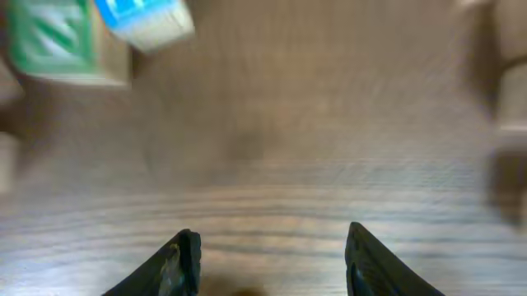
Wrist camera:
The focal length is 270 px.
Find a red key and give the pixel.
no red key visible
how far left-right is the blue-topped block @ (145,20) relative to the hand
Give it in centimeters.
4.7 cm to the left
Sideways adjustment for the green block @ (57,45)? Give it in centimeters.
8.2 cm to the left
